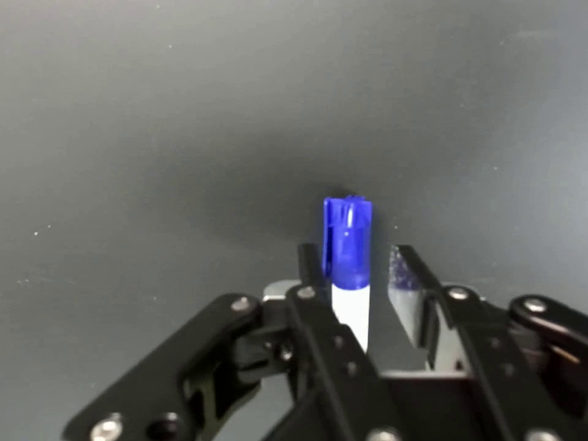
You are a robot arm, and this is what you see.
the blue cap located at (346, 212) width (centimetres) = 2
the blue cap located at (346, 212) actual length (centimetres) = 4
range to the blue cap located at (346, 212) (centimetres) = 18
